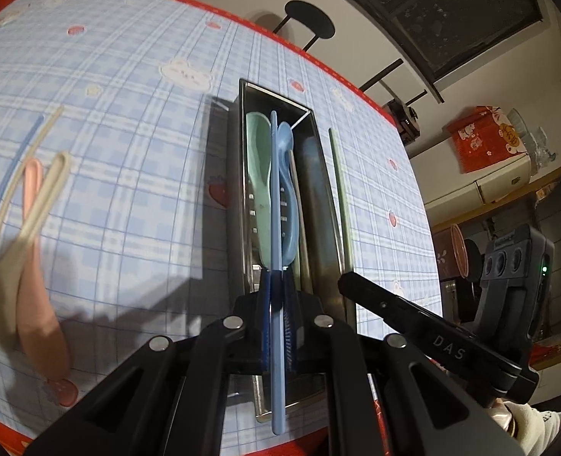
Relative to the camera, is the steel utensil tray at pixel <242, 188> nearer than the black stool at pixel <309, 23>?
Yes.
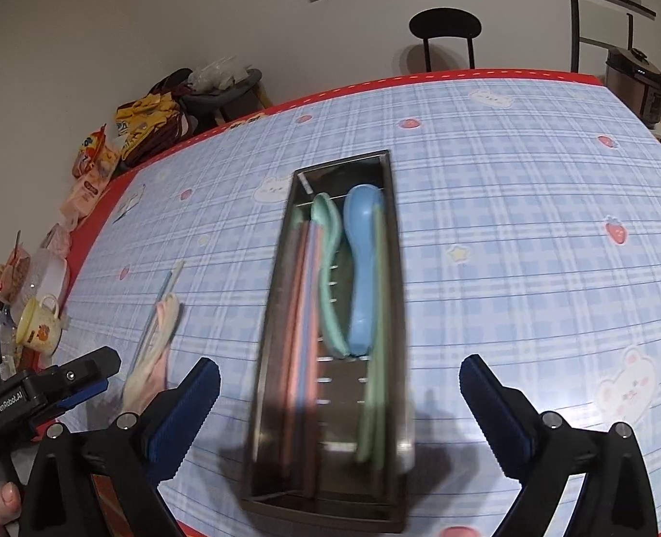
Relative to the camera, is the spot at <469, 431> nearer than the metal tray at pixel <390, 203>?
Yes.
